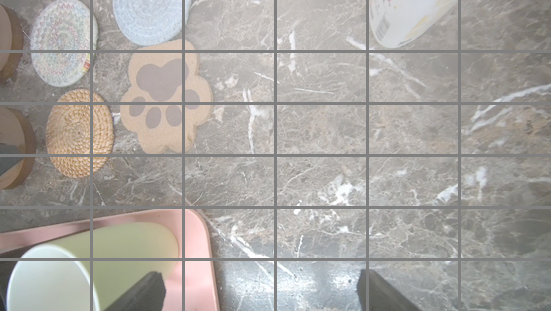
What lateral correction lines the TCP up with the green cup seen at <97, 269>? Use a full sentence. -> The TCP must translate sideways to align with the green cup seen at <97, 269>, by 11.0 centimetres left.
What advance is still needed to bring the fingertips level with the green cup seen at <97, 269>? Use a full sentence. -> Measured along the approach axis, the fingertips are short of the green cup seen at <97, 269> by 3.3 centimetres.
